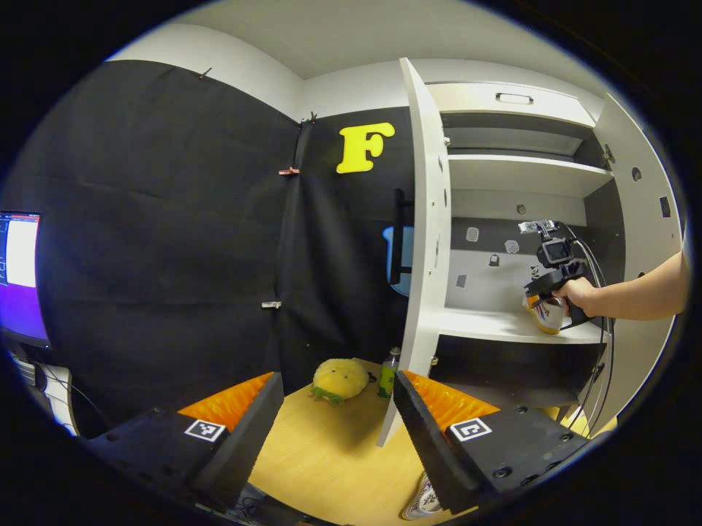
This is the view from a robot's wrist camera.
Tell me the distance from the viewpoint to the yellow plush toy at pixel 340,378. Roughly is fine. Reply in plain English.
In camera coordinates, the yellow plush toy at pixel 340,378 has a depth of 63 cm.

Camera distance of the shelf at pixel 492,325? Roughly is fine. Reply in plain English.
The distance between the camera and the shelf at pixel 492,325 comes out to 49 cm.

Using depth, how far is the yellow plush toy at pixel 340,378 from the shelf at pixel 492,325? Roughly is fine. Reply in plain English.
The yellow plush toy at pixel 340,378 and the shelf at pixel 492,325 sit about 47 cm from each other.

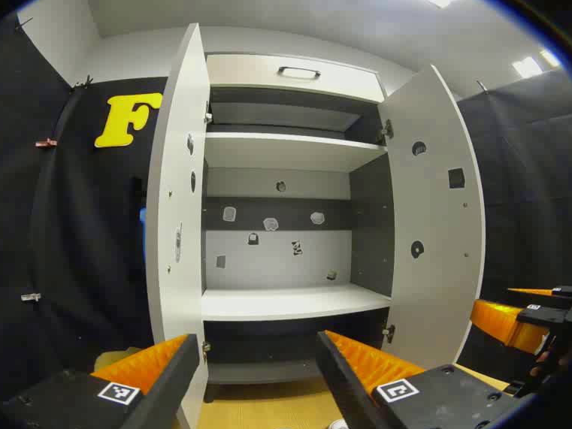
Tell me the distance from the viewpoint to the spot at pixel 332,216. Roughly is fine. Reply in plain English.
In camera coordinates, the spot at pixel 332,216 has a depth of 83 cm.

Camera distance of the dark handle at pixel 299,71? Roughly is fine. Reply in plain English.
The distance between the camera and the dark handle at pixel 299,71 comes out to 57 cm.

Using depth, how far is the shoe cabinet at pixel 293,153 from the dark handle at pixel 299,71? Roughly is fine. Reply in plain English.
The shoe cabinet at pixel 293,153 and the dark handle at pixel 299,71 sit about 28 cm from each other.

